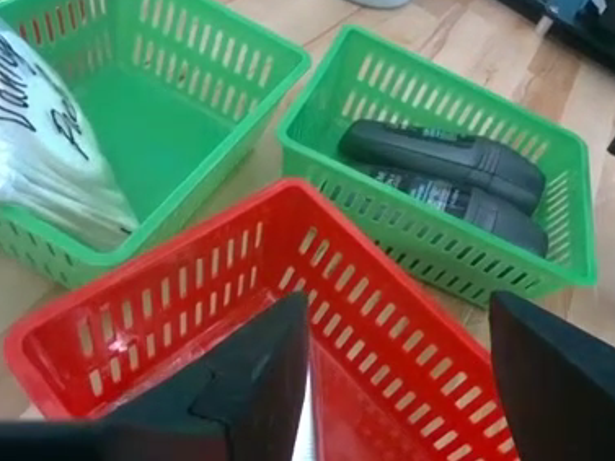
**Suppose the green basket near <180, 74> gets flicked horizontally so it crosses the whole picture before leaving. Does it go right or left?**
right

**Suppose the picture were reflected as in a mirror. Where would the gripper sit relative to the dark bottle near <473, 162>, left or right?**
right

